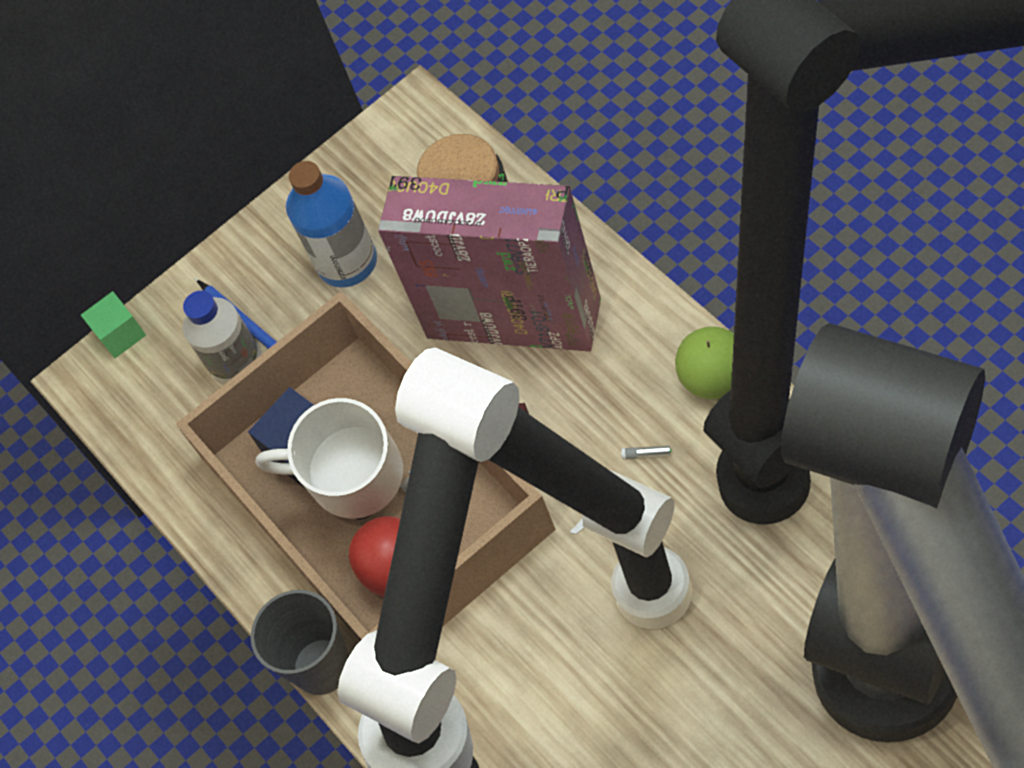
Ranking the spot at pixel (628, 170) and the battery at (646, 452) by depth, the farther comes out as the spot at pixel (628, 170).
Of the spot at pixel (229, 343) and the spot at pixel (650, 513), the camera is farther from the spot at pixel (229, 343).
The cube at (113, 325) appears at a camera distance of 6.1 feet.
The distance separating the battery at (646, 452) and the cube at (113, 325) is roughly 1.8 feet.
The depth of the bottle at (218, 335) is 5.9 feet.
